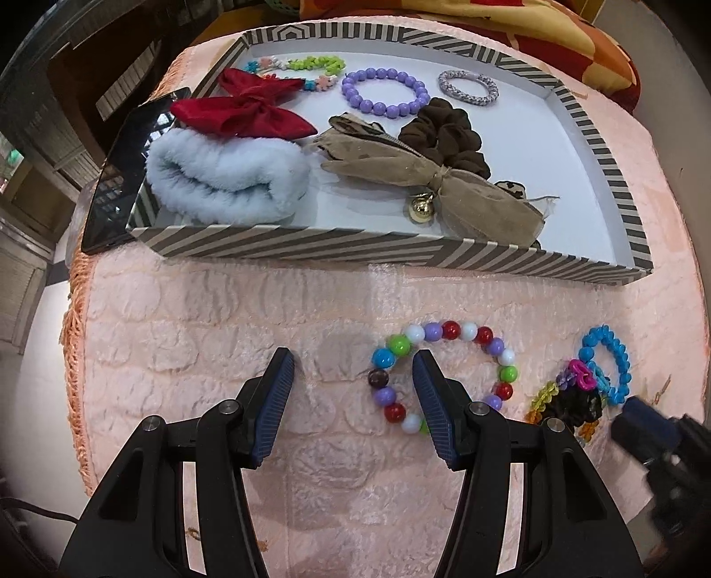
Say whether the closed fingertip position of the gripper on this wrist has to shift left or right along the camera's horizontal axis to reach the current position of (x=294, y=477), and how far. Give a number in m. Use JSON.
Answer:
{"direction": "left", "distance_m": 0.027}

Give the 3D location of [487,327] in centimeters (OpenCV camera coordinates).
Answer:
(7.0, 1.9, 12.8)

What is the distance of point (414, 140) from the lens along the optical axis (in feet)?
0.418

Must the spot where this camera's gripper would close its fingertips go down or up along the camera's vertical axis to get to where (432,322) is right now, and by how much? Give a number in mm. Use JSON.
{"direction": "up", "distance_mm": 20}

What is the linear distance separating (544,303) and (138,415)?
0.241 metres

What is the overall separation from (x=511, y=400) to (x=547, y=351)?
0.037 metres

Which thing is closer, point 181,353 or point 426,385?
point 426,385

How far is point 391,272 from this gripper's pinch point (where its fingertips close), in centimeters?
4.8

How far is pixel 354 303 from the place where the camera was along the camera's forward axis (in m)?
0.129

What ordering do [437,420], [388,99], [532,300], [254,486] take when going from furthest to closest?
[388,99]
[532,300]
[254,486]
[437,420]

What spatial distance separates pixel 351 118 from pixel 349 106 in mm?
72

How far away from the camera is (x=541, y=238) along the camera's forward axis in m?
0.142

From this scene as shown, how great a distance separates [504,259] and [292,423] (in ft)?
0.407

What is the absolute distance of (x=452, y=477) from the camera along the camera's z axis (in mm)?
107

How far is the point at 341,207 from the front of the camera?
5.48 inches

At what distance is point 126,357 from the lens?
114 millimetres

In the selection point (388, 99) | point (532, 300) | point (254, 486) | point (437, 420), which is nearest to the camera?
point (437, 420)

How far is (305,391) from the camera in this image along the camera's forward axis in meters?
0.118

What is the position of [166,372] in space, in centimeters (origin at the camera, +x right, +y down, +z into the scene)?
(-9.7, 4.3, 11.5)

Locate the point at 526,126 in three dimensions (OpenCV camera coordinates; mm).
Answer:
(153, -143, 172)

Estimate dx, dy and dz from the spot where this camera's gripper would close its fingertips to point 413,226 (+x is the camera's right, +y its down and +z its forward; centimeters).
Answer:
(3.2, -6.8, 0.6)

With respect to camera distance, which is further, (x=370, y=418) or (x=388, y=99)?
(x=388, y=99)

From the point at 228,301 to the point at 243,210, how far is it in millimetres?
46

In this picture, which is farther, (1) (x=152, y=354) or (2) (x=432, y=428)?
(1) (x=152, y=354)

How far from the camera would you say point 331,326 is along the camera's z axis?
0.126m

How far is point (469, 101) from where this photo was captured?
6.70 inches

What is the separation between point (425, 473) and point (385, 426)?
0.111ft
